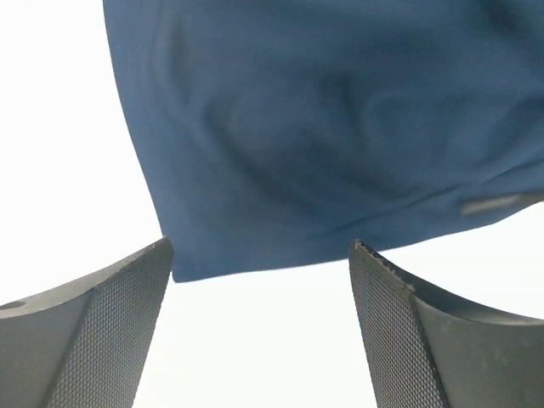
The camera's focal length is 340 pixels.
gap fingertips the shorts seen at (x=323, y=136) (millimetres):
72
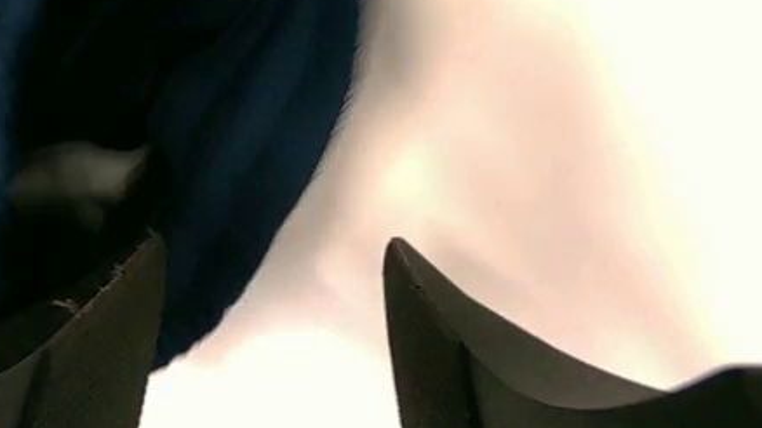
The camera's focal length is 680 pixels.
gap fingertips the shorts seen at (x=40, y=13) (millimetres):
75
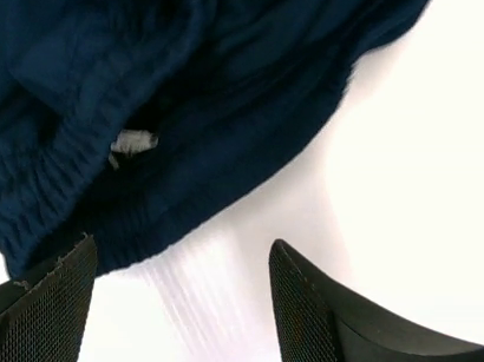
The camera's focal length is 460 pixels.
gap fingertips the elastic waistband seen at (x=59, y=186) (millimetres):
63
